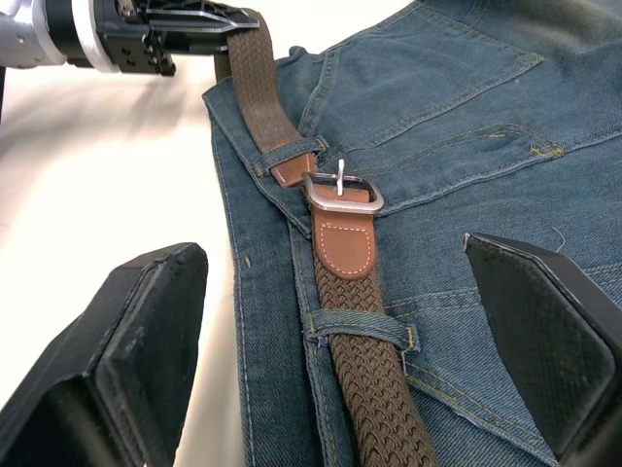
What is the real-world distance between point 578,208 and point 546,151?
0.046 meters

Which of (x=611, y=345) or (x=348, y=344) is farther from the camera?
(x=348, y=344)

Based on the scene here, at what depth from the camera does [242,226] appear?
8.02 inches

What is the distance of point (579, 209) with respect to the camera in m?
0.184

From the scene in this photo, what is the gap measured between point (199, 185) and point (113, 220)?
0.177ft

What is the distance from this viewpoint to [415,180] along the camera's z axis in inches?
8.56

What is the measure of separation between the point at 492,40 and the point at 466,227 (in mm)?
201

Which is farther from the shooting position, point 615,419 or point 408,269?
point 408,269

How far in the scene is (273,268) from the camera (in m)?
0.183

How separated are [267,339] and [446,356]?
0.232 feet

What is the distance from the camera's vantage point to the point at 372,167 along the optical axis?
0.232 meters

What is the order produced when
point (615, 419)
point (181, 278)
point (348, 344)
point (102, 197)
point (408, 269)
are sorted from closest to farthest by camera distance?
point (615, 419)
point (181, 278)
point (348, 344)
point (408, 269)
point (102, 197)

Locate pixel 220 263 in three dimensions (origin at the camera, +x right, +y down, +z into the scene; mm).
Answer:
(-44, 18, 191)

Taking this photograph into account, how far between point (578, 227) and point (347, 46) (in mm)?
231

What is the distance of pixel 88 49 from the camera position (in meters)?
0.231

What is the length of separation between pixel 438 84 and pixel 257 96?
0.448 ft

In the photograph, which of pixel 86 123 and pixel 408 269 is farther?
pixel 86 123

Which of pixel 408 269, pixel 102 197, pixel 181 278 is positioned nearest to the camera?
pixel 181 278

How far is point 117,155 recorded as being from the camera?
26.6 cm

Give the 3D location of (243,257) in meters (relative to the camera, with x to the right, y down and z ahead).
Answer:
(-0.032, 0.015, 0.188)

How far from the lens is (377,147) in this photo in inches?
9.70

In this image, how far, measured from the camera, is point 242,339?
0.156 m

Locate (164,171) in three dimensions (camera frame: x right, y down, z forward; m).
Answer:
(-0.094, -0.036, 0.249)
